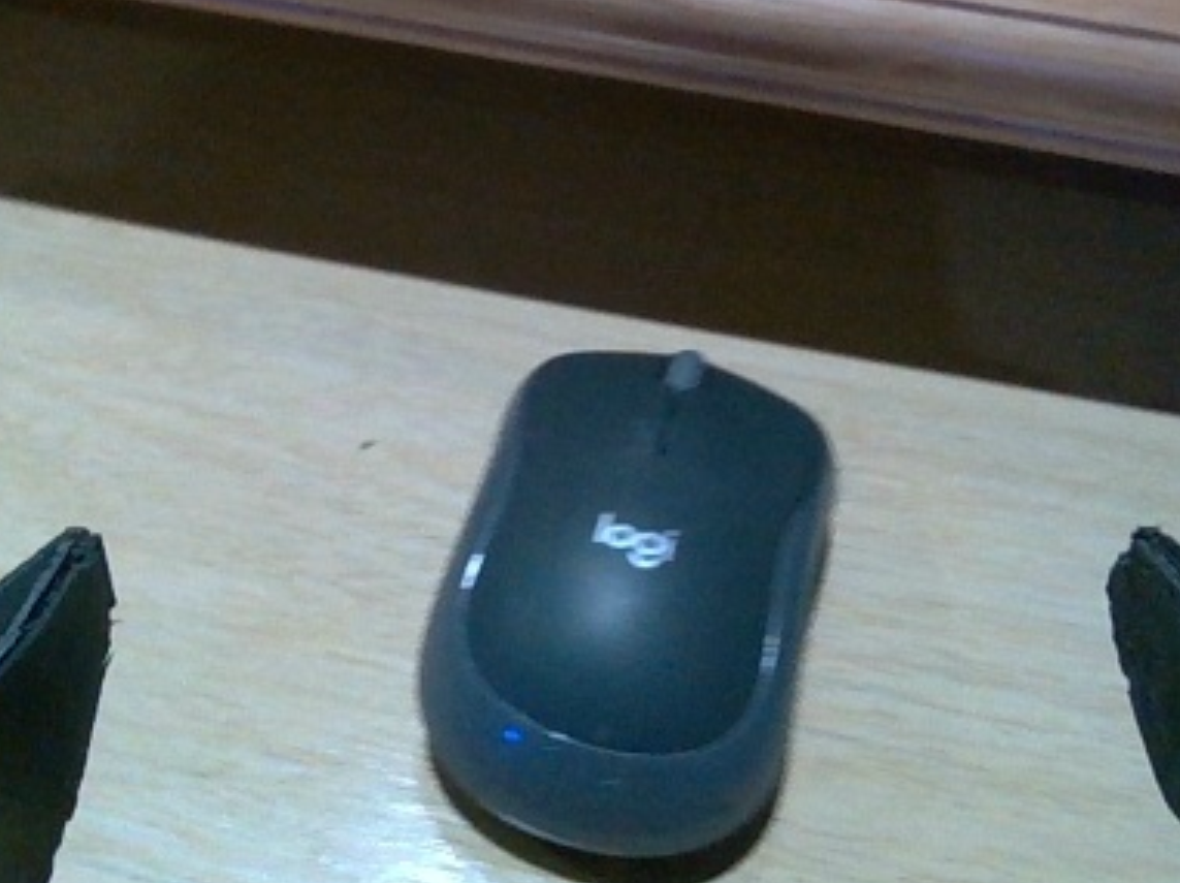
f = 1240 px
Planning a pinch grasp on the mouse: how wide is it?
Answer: Around 2.2 inches
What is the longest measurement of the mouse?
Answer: Around 3.3 inches
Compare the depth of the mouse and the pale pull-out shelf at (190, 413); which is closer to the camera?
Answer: The mouse
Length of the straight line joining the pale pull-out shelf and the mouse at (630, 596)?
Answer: Around 4.1 inches
